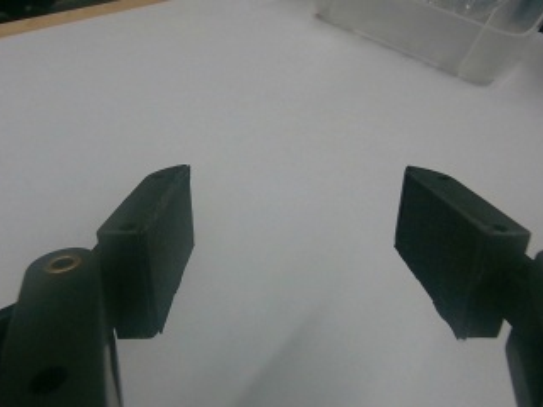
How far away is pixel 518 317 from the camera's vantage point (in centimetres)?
7.0

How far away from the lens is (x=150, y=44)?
330 millimetres

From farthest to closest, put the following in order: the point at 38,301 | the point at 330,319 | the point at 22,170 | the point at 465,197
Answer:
1. the point at 22,170
2. the point at 330,319
3. the point at 465,197
4. the point at 38,301

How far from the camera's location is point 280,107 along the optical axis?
28.4 centimetres

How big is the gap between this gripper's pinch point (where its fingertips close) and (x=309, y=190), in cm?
11.7

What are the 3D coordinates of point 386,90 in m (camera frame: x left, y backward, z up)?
(-0.101, -0.324, 0.100)

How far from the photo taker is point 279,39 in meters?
0.373

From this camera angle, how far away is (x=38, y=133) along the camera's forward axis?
0.229 m

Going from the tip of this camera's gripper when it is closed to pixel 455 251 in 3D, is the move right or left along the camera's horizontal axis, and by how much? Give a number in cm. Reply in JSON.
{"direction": "right", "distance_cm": 3.6}

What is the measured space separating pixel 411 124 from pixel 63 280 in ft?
0.915

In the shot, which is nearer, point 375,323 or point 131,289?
point 131,289

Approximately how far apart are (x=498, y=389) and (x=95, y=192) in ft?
0.701

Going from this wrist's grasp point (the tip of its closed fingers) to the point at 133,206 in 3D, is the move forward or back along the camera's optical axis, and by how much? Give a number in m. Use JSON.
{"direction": "back", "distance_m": 0.024}

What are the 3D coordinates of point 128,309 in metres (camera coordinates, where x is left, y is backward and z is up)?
(0.030, -0.078, -0.022)

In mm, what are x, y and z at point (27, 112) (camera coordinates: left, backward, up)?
(160, -242, 60)

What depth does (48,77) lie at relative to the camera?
0.902 ft

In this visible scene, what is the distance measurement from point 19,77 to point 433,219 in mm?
304

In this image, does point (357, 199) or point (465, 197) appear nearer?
point (465, 197)

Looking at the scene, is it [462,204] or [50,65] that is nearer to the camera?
[462,204]

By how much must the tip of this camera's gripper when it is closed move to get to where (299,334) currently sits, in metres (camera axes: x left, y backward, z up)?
(-0.007, -0.051, -0.061)

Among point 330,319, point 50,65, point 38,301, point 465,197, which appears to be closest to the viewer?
point 38,301

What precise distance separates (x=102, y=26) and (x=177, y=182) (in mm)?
327

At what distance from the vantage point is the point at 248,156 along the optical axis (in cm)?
23.8

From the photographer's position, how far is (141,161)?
222mm

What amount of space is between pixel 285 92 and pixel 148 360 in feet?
0.745

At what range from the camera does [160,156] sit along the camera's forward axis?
0.746ft

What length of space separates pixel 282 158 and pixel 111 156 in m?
0.106
